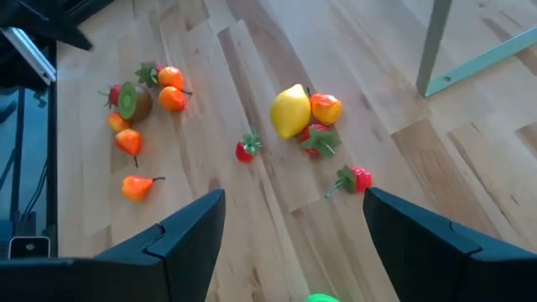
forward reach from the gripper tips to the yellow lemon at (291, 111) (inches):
6.9
